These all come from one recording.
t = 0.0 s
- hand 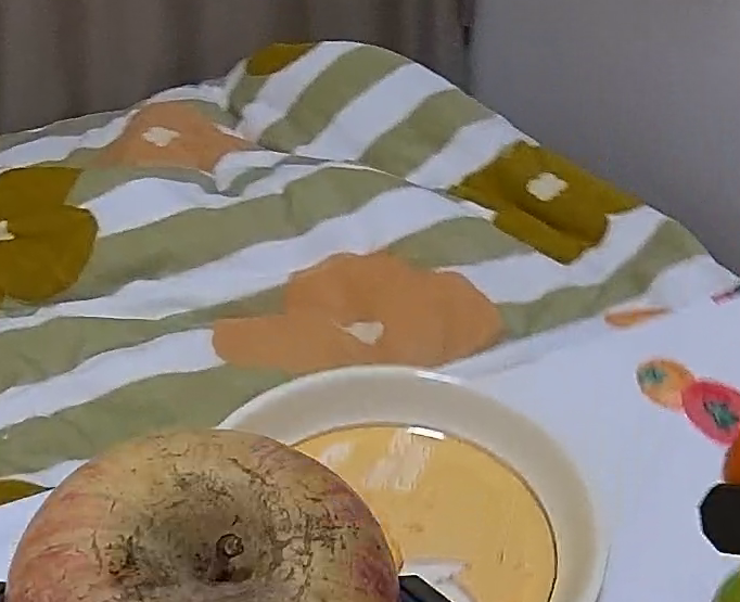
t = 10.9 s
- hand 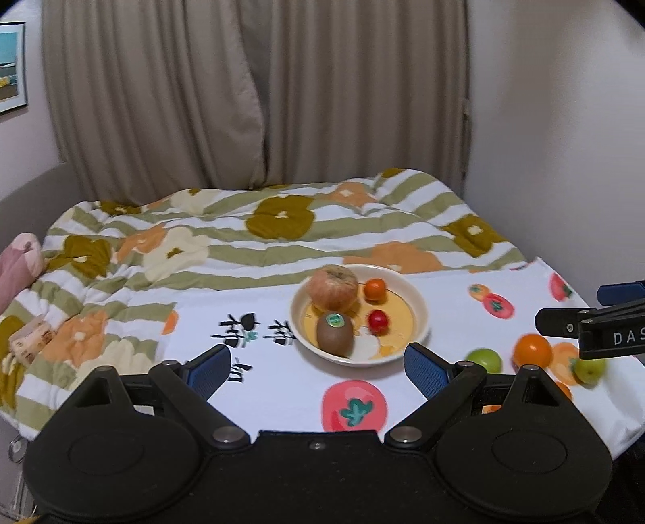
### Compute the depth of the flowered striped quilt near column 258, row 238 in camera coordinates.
990 millimeters

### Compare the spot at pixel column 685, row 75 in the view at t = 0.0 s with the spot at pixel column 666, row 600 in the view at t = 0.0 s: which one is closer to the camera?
The spot at pixel column 666, row 600 in the view at t = 0.0 s

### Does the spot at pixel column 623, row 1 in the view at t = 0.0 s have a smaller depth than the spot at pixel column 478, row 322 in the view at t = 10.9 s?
No

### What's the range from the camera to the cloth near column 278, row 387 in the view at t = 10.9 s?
343 millimeters

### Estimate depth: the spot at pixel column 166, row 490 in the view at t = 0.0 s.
123 millimeters

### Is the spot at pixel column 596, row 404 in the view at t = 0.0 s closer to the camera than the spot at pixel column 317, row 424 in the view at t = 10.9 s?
No

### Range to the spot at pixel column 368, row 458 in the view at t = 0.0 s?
414 millimeters

